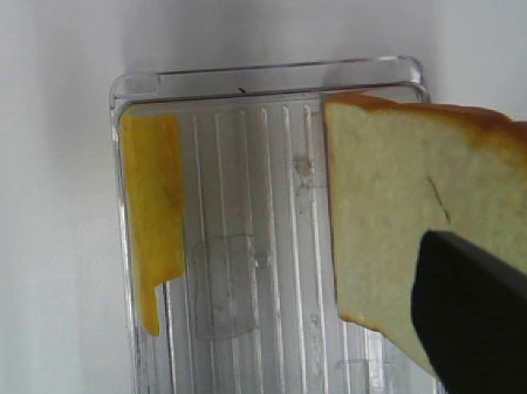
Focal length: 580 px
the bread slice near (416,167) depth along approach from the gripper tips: 4 in
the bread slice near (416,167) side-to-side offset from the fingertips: right by 3 in
